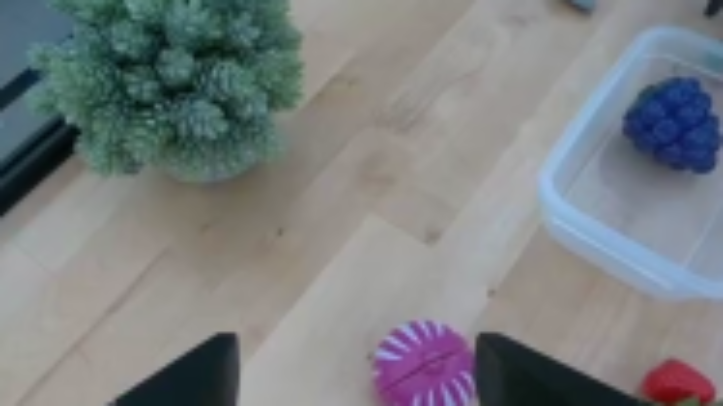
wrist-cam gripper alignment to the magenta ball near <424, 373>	1.8 in right; 3.5 in down.
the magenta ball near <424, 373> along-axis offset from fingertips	5.7 in.
